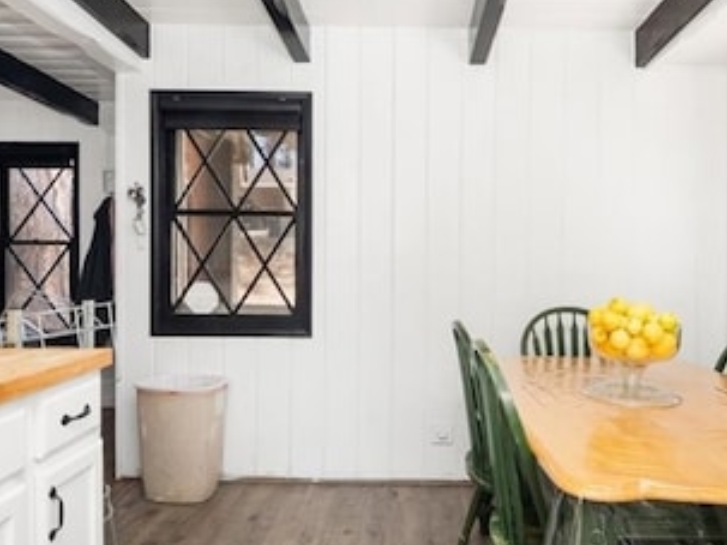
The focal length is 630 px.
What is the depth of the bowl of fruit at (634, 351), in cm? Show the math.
Edges: (632, 301), (632, 405)
Real size ≈ 30.8 cm
Size in the image = 405 - 301 = 104 px
Distance = focal length × real size / size in the image = 630 × 30.8 / 104 = 186.6 cm
